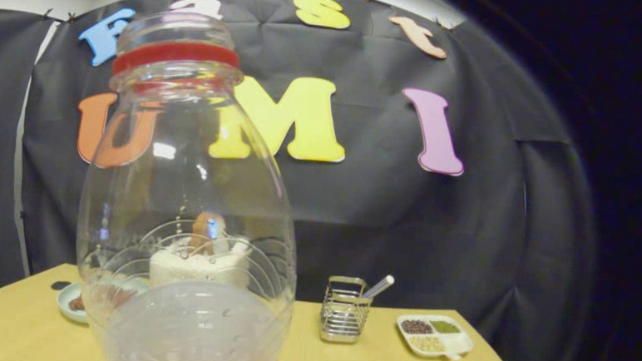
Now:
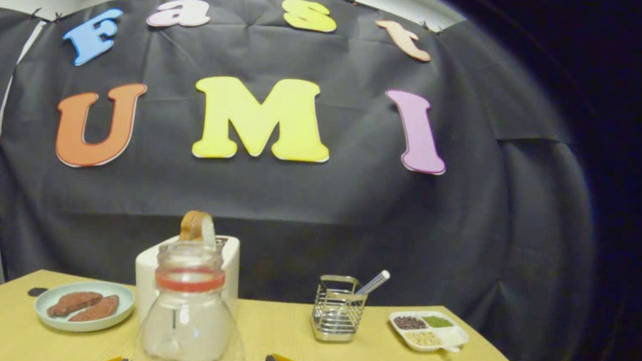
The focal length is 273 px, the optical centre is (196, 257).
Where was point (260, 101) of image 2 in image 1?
[276, 100]
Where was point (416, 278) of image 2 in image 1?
[429, 281]
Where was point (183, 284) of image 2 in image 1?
moved
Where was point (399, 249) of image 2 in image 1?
[414, 251]
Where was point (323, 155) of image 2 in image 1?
[339, 155]
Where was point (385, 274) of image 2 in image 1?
[389, 278]
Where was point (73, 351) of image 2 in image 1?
[95, 343]
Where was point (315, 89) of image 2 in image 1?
[331, 87]
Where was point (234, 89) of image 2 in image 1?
[250, 88]
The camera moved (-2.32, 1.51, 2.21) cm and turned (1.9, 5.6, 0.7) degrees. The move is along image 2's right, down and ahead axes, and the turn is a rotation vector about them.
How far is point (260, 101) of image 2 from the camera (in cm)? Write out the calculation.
In image 1: (276, 100)
Lens distortion: too large to triangulate
Depth by eye ≈ 58.5 cm
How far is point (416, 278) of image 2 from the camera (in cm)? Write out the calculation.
In image 1: (429, 281)
Lens distortion: too large to triangulate
Depth by eye ≈ 54.4 cm
